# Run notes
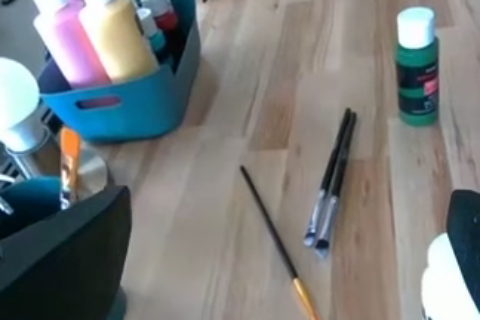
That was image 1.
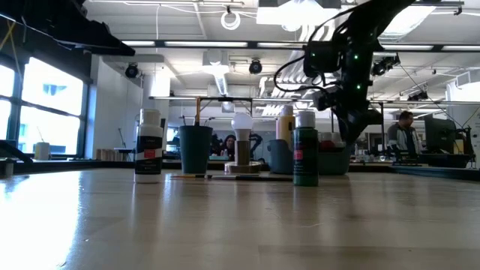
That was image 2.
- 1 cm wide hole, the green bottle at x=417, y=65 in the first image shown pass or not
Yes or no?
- no
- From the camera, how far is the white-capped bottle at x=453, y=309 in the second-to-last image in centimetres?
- The white-capped bottle at x=453, y=309 in the second-to-last image has a depth from the camera of 21.4 cm.
